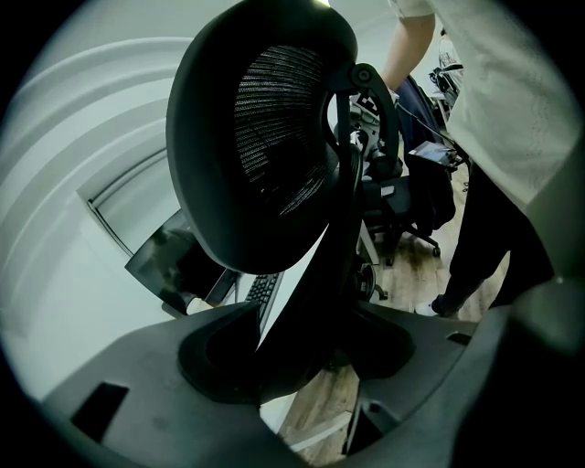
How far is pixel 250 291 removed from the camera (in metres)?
0.508

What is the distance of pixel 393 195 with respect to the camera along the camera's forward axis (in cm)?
60.5

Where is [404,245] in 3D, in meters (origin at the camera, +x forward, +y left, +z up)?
(0.993, -0.935, -0.100)

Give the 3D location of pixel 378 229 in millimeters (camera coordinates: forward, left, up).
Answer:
(1096, -735, 33)

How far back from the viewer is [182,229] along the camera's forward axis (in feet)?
1.697

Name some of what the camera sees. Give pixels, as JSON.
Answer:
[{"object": "oval mesh headrest", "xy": [256, 137]}, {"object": "backrest", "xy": [340, 211]}, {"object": "jointed black bracket", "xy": [366, 82]}]

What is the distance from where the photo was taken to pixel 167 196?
0.755 meters

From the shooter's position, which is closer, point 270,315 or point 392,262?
point 270,315

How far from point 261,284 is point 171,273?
38.7 centimetres

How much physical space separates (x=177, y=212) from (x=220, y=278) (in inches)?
14.53

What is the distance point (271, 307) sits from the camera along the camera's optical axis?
0.422 meters

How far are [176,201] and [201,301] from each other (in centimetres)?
77.6

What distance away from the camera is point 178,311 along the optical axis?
42.0 centimetres

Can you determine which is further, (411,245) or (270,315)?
(411,245)

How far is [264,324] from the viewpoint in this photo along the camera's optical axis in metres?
0.379

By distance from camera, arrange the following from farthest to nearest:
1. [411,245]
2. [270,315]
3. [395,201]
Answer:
[411,245]
[395,201]
[270,315]

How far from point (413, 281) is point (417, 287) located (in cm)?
5.0

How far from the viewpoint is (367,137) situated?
243 millimetres
